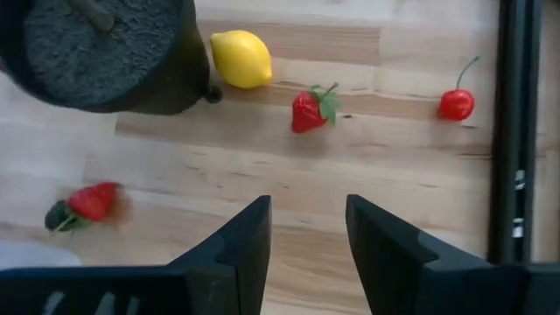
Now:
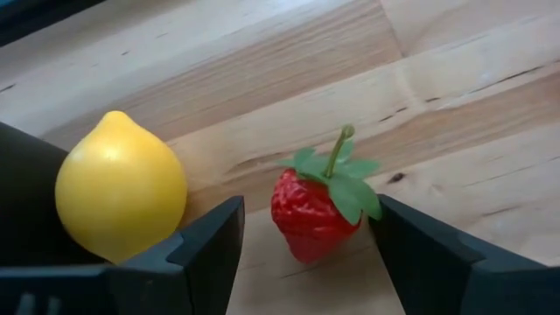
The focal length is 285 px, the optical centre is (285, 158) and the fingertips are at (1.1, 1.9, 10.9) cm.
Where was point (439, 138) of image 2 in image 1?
[371, 107]
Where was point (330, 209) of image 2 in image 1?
[317, 111]
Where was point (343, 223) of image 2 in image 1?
[320, 118]
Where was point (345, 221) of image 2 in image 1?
[321, 118]
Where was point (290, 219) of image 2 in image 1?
[299, 108]
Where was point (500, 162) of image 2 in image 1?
[390, 127]
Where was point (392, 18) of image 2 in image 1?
[380, 45]
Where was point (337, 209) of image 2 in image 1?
[319, 112]
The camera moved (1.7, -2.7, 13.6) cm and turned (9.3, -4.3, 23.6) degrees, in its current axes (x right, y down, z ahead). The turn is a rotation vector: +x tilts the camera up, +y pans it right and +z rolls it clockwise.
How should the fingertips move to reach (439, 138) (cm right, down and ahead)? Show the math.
Same point in image 1: (371, 107)
Lens distortion: small
With the camera's turn undone = (371, 107) rotated by (-9.3, 4.3, -23.6) degrees = (373, 118)
Shift in x = 373 - 439 = -66 px
Pixels from centre = 373 - 285 = 88 px
Depth = (focal length * move right - pixels from centre * move ahead) / shift = (285 * 1.7 - 88 * 13.6) / (-66) = (484.5 - 1196.8) / (-66) = -712.3 / (-66) = 10.8 cm
Right of the camera = (x - centre x) * depth / focal length = (439 - 285) * 10.8 / 285 = 5.8 cm
Down from the camera = (y - centre y) * depth / focal length = (138 - 158) * 10.8 / 285 = -0.8 cm
From the fingertips = (right, down, depth) - fingertips = (5.8, -0.8, 10.8) - (1.1, 1.9, 10.9) = (4.7, -2.7, -0.1) cm
Between the fingers? no
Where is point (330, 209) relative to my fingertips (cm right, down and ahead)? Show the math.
Same point in image 1: (317, 111)
Lens distortion: small
With the camera's turn undone = (317, 111) rotated by (-9.3, 4.3, -23.6) degrees = (326, 143)
Shift in y = 143 - 209 = -66 px
Pixels from centre = 143 - 158 = -15 px
Depth = (focal length * move down - pixels from centre * move ahead) / shift = (285 * (-2.7) - (-15) * 13.6) / (-66) = (-769.5 - (-204)) / (-66) = -565.5 / (-66) = 8.6 cm
Right of the camera = (x - centre x) * depth / focal length = (330 - 285) * 8.6 / 285 = 1.4 cm
Down from the camera = (y - centre y) * depth / focal length = (209 - 158) * 8.6 / 285 = 1.5 cm
From the fingertips = (right, down, depth) - fingertips = (1.4, 1.5, 8.6) - (1.1, 1.9, 10.9) = (0.3, -0.4, -2.3) cm
Between the fingers? maybe
